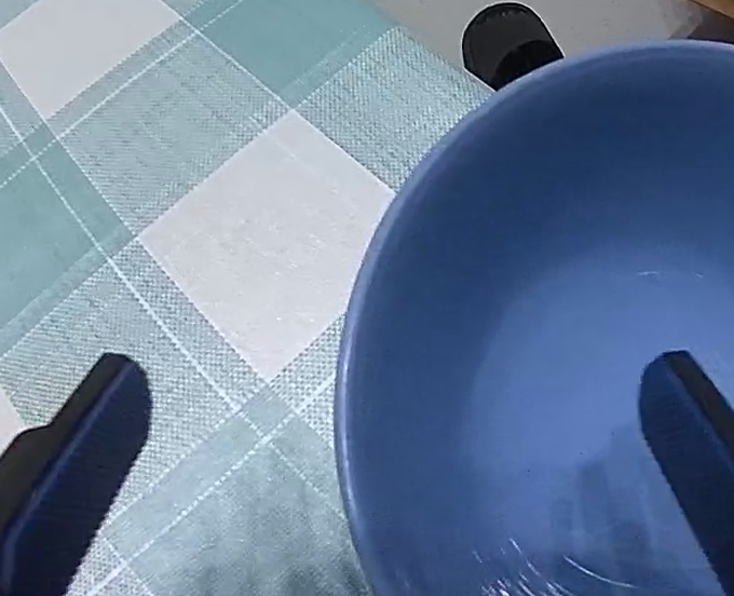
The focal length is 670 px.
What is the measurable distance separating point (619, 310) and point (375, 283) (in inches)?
3.86

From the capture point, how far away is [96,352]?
8.49 inches

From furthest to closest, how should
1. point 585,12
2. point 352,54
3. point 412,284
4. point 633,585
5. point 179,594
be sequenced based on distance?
point 585,12 > point 352,54 > point 179,594 > point 633,585 > point 412,284

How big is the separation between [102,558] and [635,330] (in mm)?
182

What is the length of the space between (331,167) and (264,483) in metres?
0.11

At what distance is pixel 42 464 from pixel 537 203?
13.0 centimetres

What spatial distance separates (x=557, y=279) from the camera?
7.31 inches

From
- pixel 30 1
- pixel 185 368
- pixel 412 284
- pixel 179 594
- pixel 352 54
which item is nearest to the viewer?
pixel 412 284

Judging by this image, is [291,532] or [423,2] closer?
[291,532]

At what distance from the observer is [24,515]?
0.246 feet

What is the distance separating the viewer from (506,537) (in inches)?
6.53

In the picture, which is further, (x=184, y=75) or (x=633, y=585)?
(x=184, y=75)

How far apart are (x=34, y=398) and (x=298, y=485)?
0.10 meters

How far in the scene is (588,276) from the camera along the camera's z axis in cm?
18.9

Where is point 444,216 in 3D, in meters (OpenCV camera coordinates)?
(0.017, -0.018, 0.144)

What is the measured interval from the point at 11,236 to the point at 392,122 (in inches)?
6.17

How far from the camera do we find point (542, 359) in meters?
0.19

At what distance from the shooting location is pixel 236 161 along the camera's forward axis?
0.787 feet

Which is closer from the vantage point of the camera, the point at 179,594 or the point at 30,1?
the point at 179,594

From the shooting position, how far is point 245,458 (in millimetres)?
201

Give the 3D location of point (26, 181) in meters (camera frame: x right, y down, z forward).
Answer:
(-0.139, -0.042, 0.242)

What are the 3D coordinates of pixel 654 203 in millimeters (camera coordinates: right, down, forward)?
(83, -25, 177)

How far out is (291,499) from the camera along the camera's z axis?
0.643 ft
